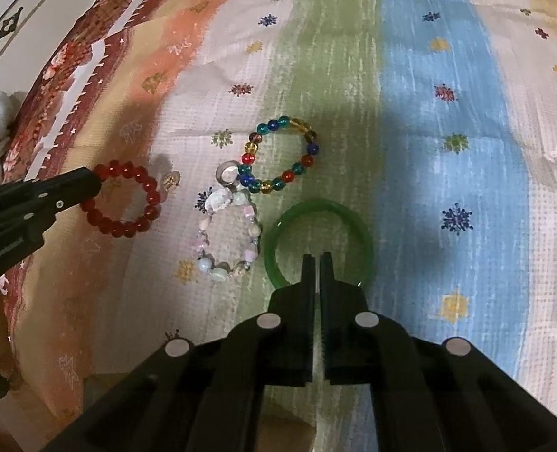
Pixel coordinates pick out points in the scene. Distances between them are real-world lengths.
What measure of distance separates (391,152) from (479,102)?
0.320 ft

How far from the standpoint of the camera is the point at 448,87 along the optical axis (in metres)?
0.198

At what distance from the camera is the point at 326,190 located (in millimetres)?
207

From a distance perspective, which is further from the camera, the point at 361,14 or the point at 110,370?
the point at 361,14

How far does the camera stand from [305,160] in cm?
21.4

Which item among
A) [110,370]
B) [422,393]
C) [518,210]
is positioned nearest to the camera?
[422,393]

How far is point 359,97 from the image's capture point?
220mm

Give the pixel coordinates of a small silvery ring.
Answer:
(226, 173)

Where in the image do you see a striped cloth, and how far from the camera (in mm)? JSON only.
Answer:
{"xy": [412, 100], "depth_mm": 205}

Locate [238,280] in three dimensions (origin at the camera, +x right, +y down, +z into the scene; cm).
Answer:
(-2.9, 3.9, 20.7)

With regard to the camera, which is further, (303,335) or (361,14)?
(361,14)

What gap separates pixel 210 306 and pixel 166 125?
186 mm

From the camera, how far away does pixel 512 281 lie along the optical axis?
147 millimetres

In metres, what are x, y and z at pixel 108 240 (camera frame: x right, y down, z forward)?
(-0.169, 0.019, 0.252)

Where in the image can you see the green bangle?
[320, 213]

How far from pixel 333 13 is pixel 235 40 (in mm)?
118

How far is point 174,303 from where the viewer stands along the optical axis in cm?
21.5

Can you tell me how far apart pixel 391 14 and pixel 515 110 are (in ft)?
0.567

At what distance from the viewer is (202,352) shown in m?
0.077

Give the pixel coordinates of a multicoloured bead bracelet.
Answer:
(280, 161)

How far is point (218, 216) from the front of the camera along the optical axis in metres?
0.227
